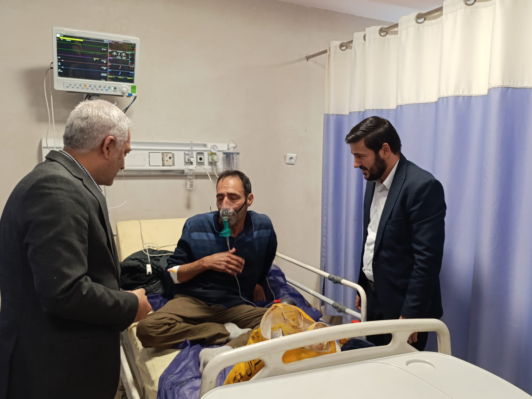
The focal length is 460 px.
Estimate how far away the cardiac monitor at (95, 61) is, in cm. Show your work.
Edge pixels: (52, 61), (137, 61)
Real size ≈ 43.4 cm
Apparent size = 137 - 52 = 85 px
Depth = focal length × real size / apparent size = 460 × 43.4 / 85 = 234.9 cm
